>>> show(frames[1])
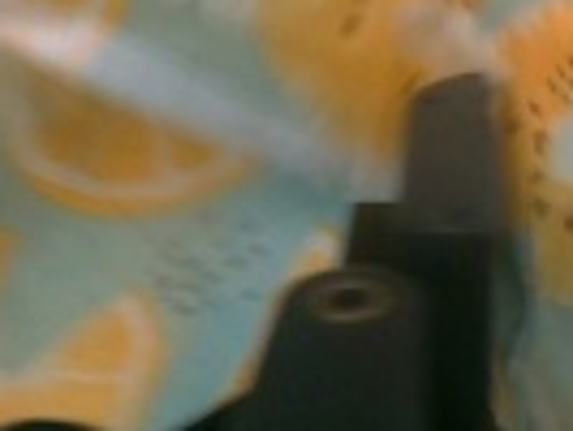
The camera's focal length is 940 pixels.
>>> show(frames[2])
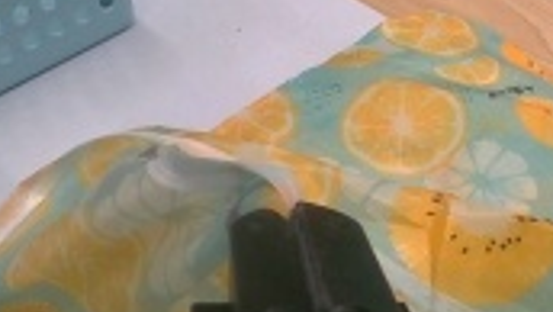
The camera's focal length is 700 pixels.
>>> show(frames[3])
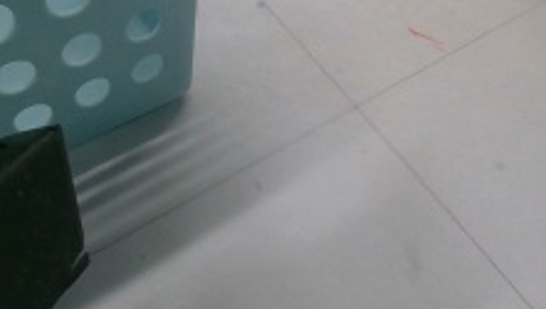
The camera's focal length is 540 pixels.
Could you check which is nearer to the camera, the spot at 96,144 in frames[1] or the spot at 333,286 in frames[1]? the spot at 333,286 in frames[1]
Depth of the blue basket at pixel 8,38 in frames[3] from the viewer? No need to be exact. 11 cm
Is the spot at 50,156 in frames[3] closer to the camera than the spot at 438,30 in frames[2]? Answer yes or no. yes
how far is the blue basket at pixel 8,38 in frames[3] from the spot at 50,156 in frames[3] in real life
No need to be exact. 4 cm
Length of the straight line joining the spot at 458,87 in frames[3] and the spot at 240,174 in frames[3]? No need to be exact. 8 cm
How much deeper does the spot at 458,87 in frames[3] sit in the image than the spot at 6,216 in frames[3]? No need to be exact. 11 cm
